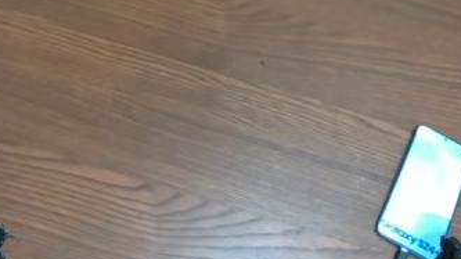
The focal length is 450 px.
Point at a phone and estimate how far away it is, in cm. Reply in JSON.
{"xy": [432, 176], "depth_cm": 54.5}
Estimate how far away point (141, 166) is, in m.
0.513
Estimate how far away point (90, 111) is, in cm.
53.4
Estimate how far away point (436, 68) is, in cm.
62.2
